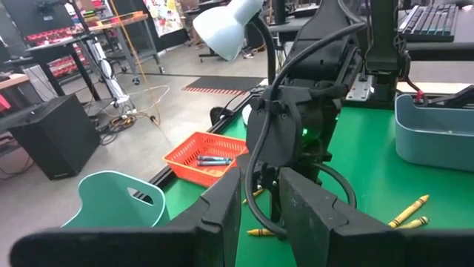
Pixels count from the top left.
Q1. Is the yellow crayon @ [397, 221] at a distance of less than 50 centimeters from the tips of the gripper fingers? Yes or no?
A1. yes

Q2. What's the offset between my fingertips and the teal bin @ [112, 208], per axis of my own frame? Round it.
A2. 22 centimeters left / 19 centimeters down / 23 centimeters forward

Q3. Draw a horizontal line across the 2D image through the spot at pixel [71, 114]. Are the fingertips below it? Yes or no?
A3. yes

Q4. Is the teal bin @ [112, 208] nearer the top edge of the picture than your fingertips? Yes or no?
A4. no

